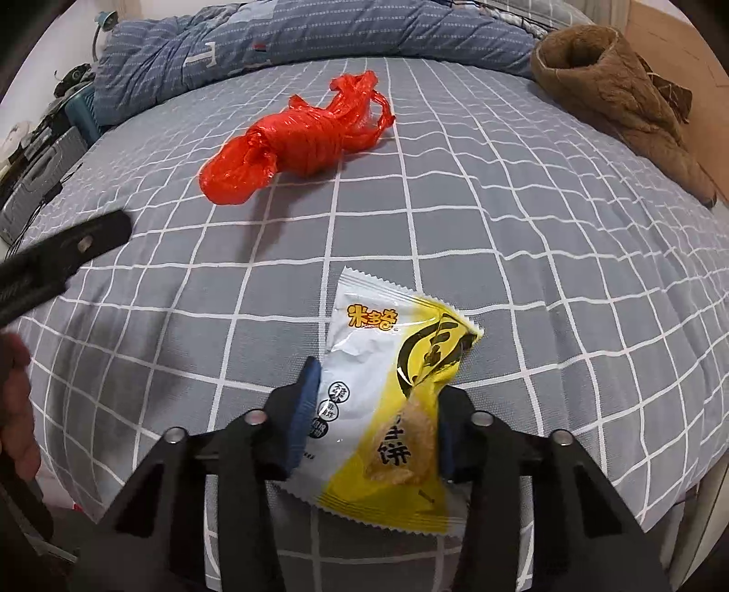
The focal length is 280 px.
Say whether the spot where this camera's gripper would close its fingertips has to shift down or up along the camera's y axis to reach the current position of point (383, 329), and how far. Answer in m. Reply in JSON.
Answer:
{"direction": "up", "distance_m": 0.023}

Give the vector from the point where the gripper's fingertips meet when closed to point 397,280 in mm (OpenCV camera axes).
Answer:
(12, -45, 16)

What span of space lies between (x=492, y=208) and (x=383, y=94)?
0.973 ft

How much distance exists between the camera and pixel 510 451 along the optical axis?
0.060m

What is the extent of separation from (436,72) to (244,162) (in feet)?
1.858

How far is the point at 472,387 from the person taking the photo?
0.111 m

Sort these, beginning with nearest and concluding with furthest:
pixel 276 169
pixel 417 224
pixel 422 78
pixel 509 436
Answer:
pixel 509 436, pixel 276 169, pixel 417 224, pixel 422 78

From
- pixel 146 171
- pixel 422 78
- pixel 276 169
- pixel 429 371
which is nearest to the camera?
pixel 429 371

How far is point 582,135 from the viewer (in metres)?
0.287

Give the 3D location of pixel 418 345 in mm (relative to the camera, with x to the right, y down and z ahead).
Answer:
(20, 20, 115)

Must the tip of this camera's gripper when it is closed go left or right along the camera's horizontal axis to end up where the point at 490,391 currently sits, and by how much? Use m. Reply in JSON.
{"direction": "right", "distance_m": 0.051}

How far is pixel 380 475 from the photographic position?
82 millimetres

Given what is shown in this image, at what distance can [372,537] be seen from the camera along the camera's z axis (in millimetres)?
77

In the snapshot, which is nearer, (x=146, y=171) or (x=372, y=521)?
(x=372, y=521)

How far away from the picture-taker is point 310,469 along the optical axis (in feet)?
0.287

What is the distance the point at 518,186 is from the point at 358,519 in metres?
0.242

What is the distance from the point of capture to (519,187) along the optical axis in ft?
0.636

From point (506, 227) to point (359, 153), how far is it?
133 millimetres

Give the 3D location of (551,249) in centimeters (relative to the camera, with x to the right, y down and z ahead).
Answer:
(12.1, -3.2, 15.9)

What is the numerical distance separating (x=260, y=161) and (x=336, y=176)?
73mm

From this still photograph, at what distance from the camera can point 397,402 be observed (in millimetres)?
100

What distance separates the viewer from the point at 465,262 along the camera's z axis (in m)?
0.150

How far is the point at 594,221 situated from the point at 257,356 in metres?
0.268

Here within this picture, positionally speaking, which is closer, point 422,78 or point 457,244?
point 457,244

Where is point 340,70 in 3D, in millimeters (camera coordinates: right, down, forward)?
(-68, -492, 463)

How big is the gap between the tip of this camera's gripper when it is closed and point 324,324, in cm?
3.3

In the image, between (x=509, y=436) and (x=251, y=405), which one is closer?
(x=509, y=436)
